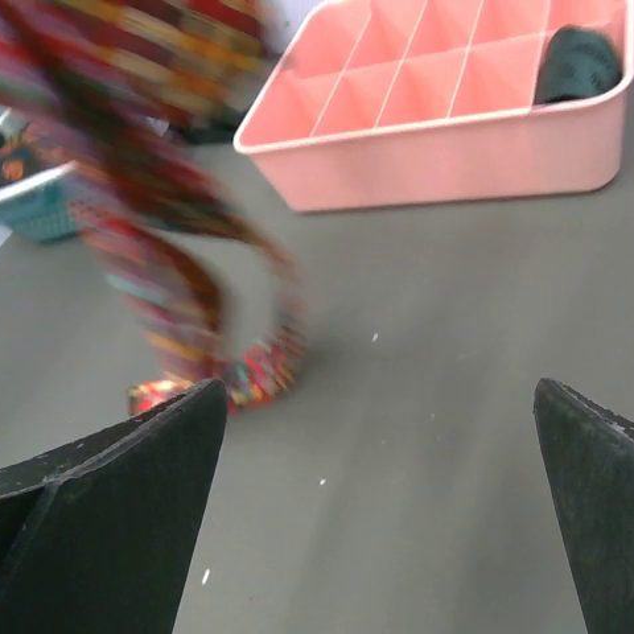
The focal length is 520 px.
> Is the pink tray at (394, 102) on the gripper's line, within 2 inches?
No
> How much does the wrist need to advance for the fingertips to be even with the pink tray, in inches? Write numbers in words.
Thirteen inches
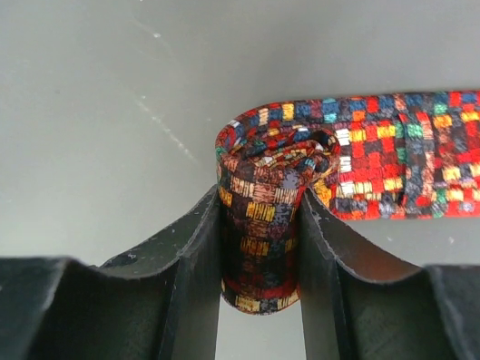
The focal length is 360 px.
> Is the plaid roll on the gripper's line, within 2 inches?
No
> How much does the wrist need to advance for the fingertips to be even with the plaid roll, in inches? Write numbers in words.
One inch
